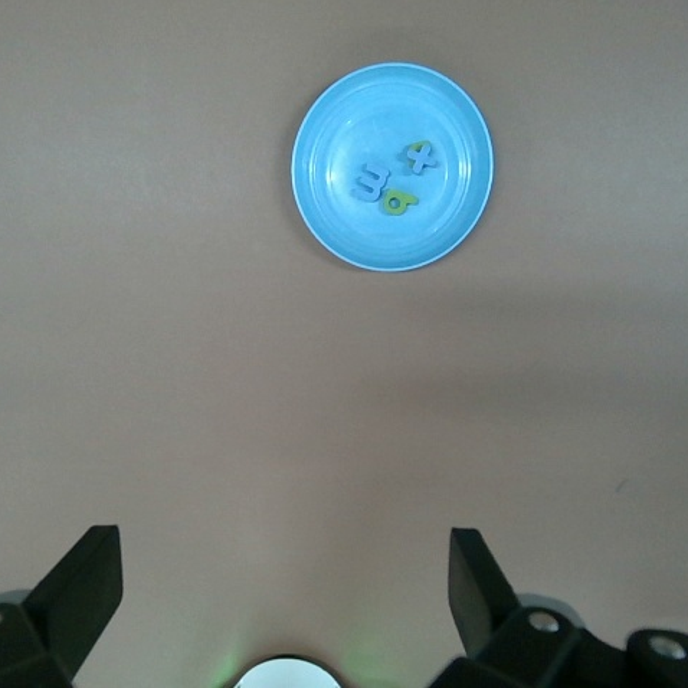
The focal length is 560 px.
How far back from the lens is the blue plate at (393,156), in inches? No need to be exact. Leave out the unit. 22
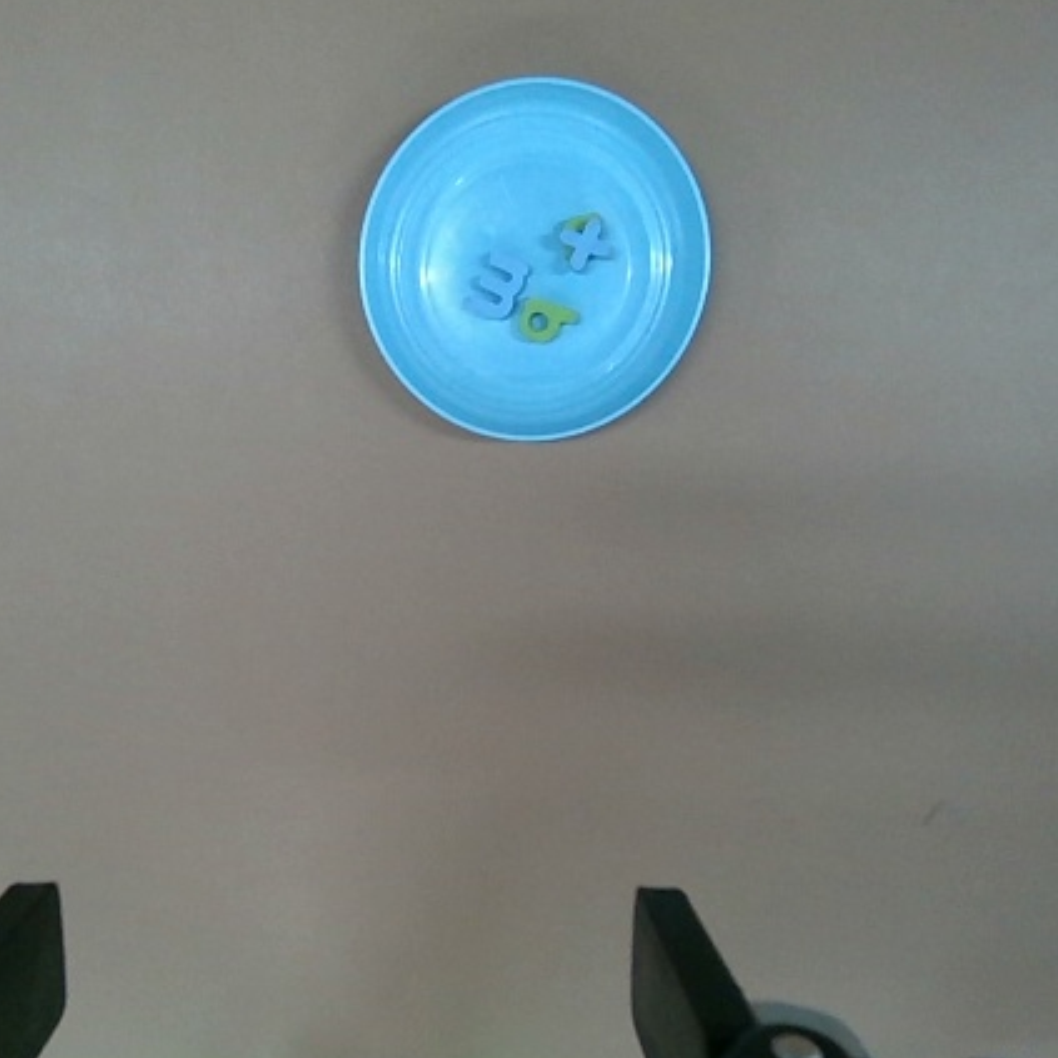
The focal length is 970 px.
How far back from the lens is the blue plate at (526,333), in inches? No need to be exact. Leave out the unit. 23
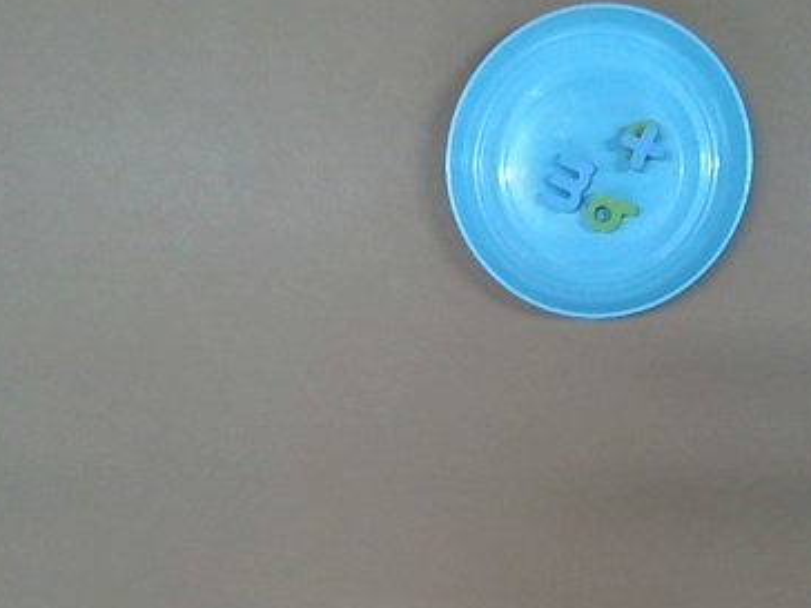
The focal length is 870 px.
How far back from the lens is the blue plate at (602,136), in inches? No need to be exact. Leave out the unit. 23
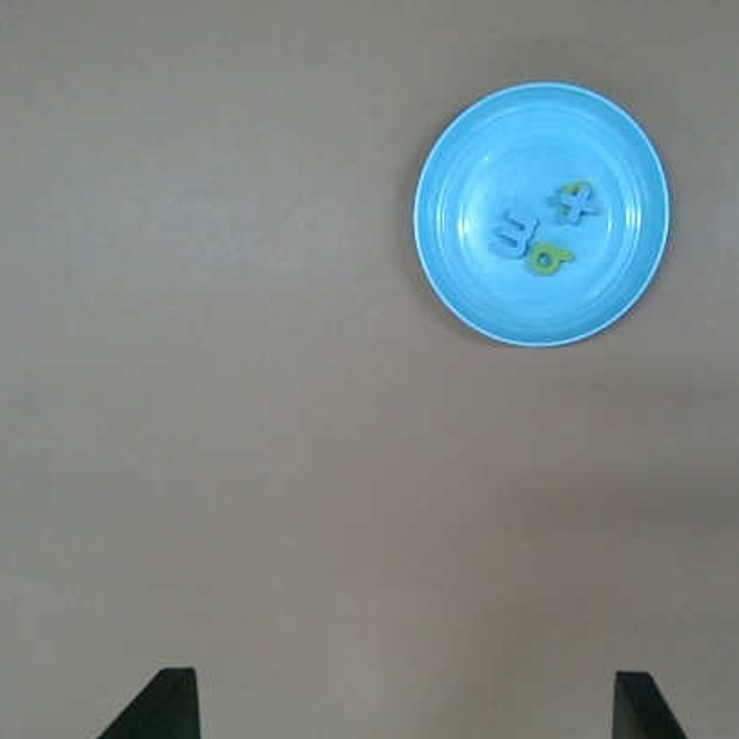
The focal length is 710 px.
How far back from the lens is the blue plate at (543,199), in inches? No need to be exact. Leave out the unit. 22
